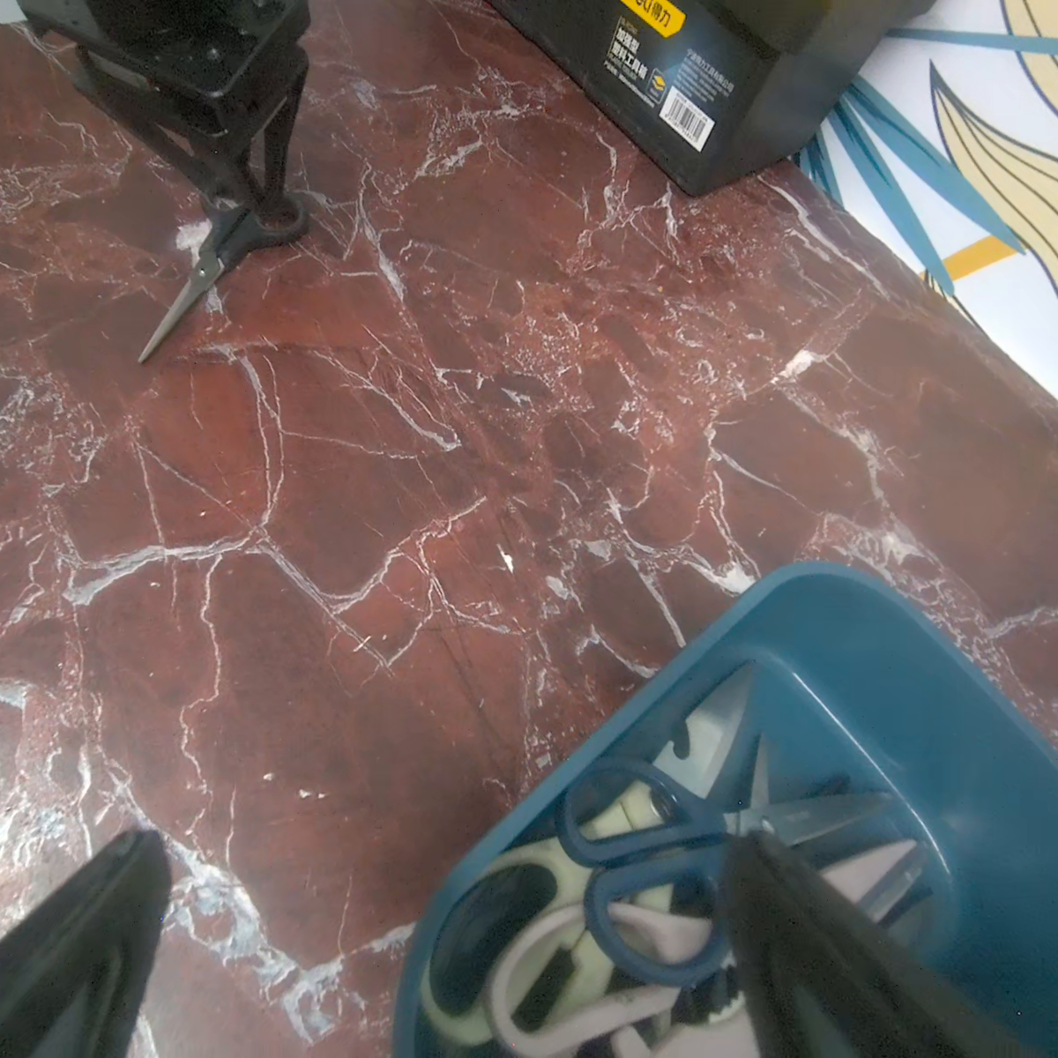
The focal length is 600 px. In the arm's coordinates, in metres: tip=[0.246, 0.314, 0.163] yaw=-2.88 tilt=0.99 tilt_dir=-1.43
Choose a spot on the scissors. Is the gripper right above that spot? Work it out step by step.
Scissors: pixel (635, 861)
Spot straight below the gripper: (367, 874)
Offset right in the image: about 0.092 m
Offset up in the image: about 0.004 m
Image right, in the arm's axes = (cos(yaw), sin(yaw)) = (cos(-2.88), sin(-2.88)) = (-0.966, -0.259)
Image up, in the arm's axes = (-sin(yaw), cos(yaw)) = (0.259, -0.966)
Move = offset right * image right + offset up * image up = 0.092 * (-0.966, -0.259) + 0.004 * (0.259, -0.966) = (-0.088, -0.028) m
Goal = tip + move = (0.246, 0.314) + (-0.088, -0.028) = (0.158, 0.286) m
Distance to move = sqrt((-0.088)^2 + (-0.028)^2) = 0.092 m
Lined up (within 0.02 m)? 0.092 >= 0.02, so no
